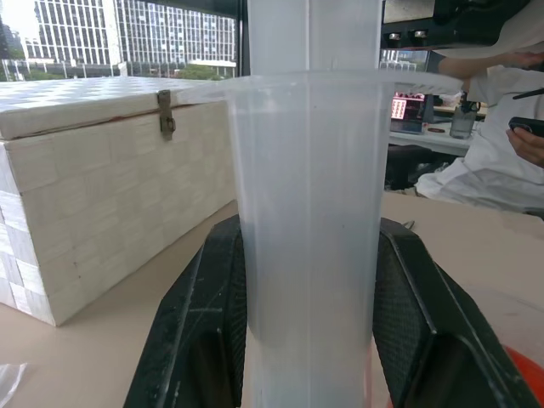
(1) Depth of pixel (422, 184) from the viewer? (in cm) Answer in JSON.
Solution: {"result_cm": 95.9}
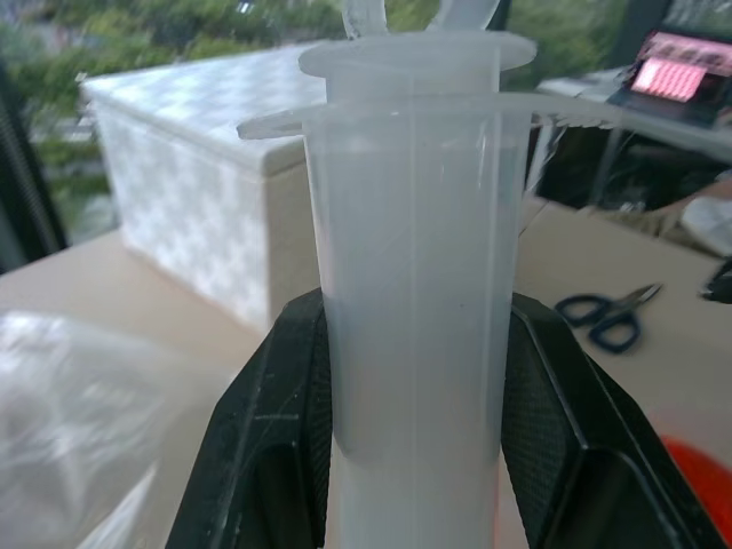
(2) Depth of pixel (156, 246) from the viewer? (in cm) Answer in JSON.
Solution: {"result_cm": 42.8}
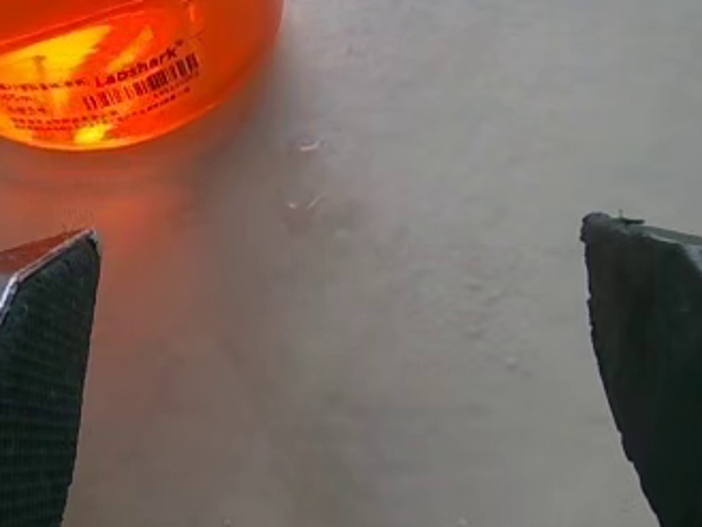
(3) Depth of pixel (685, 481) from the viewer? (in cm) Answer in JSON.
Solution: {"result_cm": 8.2}
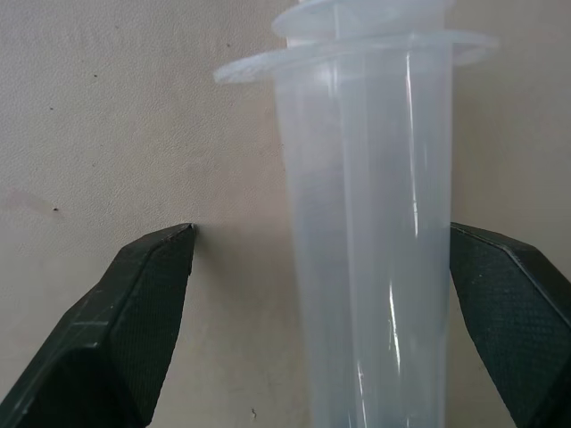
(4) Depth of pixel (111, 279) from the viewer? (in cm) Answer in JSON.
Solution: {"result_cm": 6.5}
